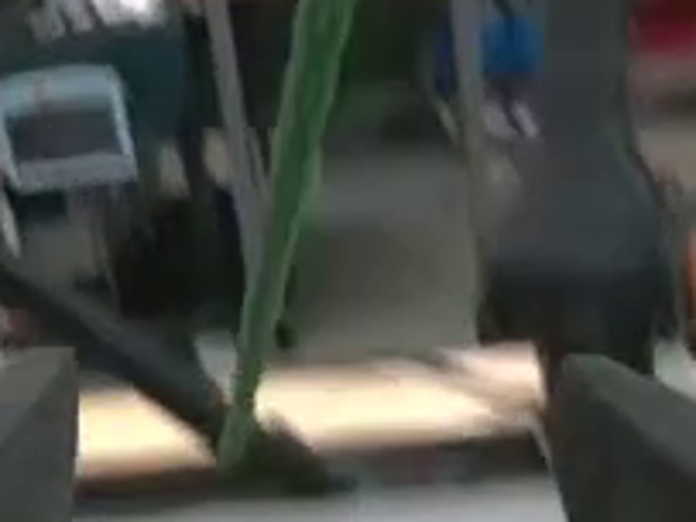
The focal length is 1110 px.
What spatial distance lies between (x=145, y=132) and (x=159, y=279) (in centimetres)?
48.6

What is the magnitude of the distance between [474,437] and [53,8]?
2.16 meters

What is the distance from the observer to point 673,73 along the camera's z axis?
4.12 meters

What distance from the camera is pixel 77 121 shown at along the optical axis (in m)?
2.44

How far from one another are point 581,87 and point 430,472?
200 mm

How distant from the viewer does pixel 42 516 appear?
0.09m

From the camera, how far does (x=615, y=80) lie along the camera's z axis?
0.51 meters

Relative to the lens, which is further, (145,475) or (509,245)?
(145,475)

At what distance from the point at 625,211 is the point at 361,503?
0.19m

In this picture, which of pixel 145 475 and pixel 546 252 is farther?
pixel 145 475

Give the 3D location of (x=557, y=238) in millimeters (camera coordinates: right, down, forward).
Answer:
(91, -11, 507)

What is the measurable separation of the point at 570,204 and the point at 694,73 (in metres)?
3.80

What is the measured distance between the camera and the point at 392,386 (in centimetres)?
68.7

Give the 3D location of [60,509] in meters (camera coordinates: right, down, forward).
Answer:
(-0.025, 0.021, 0.094)

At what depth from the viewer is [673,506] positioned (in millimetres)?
88

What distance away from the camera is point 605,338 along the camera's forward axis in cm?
51.7

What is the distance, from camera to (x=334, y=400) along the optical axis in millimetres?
676

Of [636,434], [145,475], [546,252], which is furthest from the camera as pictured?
[145,475]

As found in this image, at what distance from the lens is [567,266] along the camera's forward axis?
50.5 cm

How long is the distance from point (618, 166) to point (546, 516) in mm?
163

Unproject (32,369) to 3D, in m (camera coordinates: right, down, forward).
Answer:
(-0.028, 0.010, 0.097)

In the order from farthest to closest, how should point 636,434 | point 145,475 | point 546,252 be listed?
point 145,475, point 546,252, point 636,434
